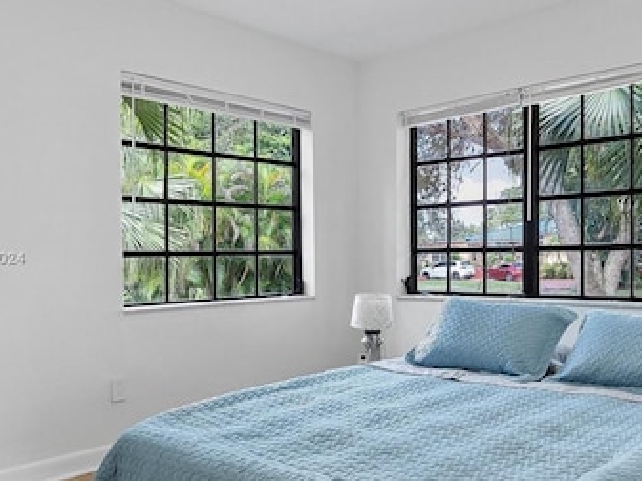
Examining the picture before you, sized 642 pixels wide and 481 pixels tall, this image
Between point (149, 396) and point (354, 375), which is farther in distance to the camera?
point (149, 396)

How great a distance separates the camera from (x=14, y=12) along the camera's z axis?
335cm

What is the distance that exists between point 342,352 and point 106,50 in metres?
2.48

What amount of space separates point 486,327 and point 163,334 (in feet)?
5.94

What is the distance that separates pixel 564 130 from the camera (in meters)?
3.86

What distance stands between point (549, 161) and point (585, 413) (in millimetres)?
2041

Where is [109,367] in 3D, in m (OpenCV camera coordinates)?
(-1.09, 0.67, 3.63)

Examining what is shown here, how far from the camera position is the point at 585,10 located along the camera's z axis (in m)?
3.66

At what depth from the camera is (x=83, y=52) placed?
11.7 ft

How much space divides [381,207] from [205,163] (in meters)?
1.28

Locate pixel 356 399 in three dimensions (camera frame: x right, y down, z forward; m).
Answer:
(0.14, 0.60, 2.52)

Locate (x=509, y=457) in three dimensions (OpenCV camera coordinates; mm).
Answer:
(530, 610, 1826)

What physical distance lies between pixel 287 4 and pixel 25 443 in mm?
2661

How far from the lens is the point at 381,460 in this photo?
1.82m

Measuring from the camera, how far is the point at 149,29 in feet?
12.6

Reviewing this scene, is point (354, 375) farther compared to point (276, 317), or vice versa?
point (276, 317)

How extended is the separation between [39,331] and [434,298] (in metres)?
2.34

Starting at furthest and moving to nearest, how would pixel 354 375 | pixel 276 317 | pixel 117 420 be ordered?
pixel 276 317
pixel 117 420
pixel 354 375

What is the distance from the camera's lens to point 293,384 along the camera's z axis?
2761 millimetres

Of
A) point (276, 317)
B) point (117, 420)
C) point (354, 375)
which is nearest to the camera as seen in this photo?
point (354, 375)

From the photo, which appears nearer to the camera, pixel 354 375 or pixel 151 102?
pixel 354 375

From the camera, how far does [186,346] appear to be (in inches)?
155

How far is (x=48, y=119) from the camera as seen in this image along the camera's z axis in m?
3.45
